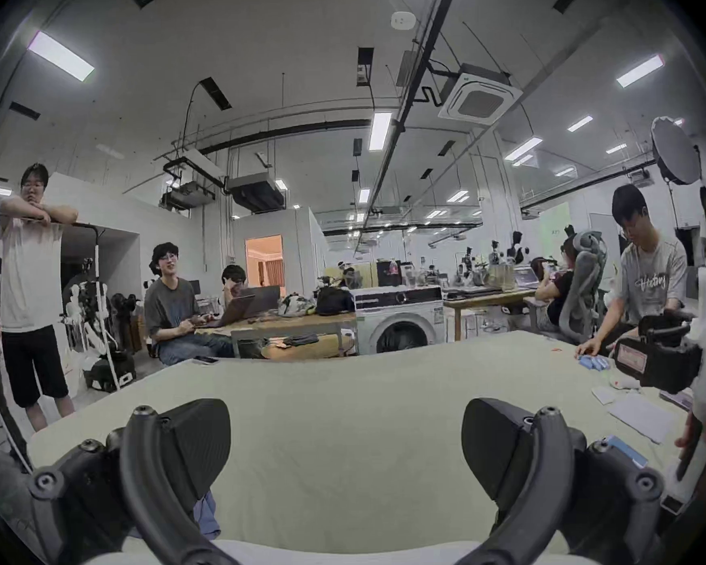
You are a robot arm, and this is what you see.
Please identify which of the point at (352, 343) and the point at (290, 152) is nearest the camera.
point at (352, 343)
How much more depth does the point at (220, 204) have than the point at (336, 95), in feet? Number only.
4.3
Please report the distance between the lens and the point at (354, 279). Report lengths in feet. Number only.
19.6
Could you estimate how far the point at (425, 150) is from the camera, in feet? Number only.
22.7
